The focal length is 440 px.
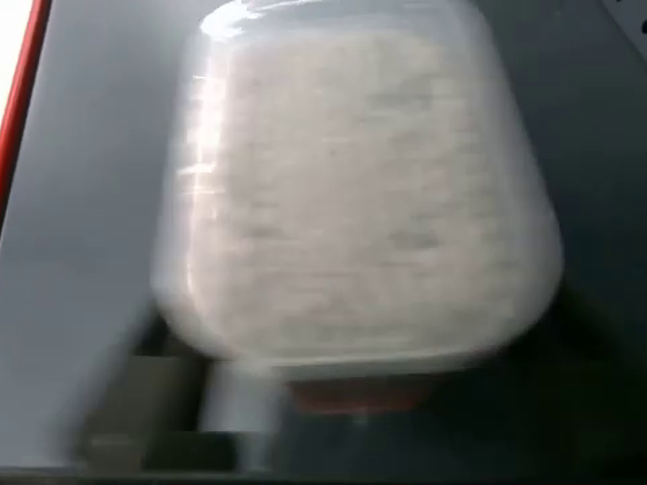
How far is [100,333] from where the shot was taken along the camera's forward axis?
161 millimetres

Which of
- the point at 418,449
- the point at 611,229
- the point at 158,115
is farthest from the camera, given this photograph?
the point at 158,115

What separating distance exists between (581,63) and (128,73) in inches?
8.70

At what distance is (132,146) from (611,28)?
236 millimetres

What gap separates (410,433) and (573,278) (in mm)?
81

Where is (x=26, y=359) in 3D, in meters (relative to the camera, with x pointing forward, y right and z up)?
(0.157, -0.107, -0.042)

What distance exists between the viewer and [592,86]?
20.0 centimetres

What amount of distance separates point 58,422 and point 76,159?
4.48 inches

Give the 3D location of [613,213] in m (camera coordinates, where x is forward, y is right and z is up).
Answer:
(0.170, 0.111, 0.011)

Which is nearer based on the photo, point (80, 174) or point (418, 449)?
point (418, 449)

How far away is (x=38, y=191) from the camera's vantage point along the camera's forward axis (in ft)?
0.63

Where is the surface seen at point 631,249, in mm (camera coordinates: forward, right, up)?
(162, 113, -3)

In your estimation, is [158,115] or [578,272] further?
[158,115]

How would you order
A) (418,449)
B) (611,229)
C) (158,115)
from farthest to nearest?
(158,115) > (611,229) > (418,449)

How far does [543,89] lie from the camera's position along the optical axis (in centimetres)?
20.2

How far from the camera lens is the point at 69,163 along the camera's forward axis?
0.654 ft

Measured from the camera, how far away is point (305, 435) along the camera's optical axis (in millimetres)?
138

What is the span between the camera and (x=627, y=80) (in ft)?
0.66

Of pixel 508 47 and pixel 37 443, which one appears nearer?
pixel 37 443

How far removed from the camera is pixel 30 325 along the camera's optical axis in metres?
0.16

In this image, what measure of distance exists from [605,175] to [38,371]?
22.7cm

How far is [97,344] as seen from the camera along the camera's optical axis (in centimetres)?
15.9

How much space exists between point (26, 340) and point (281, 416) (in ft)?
0.33
